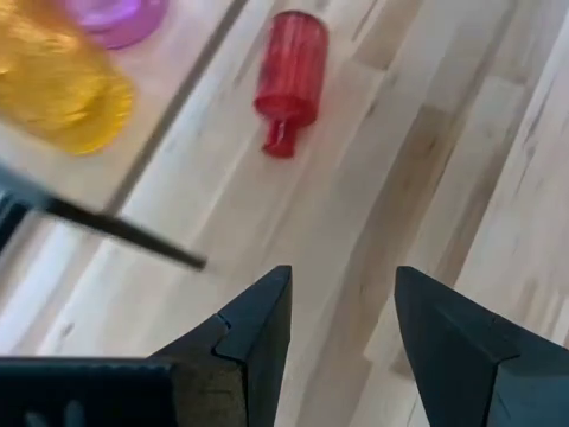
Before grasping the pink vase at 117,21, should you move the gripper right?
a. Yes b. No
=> b
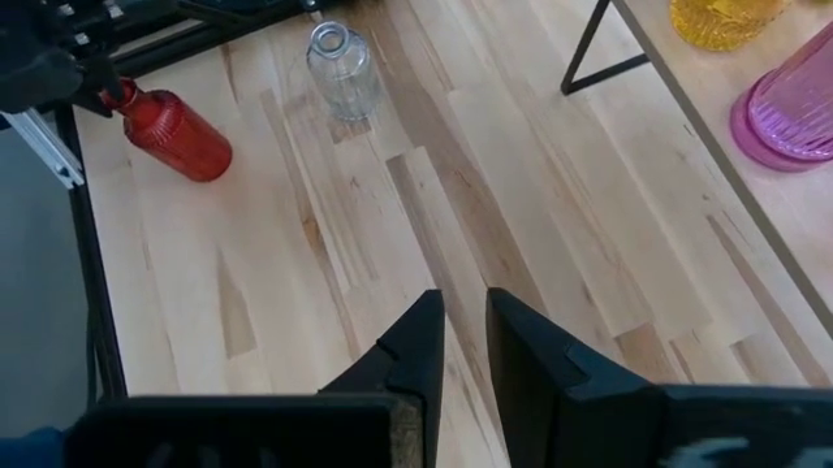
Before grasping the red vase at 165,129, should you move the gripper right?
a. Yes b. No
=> b
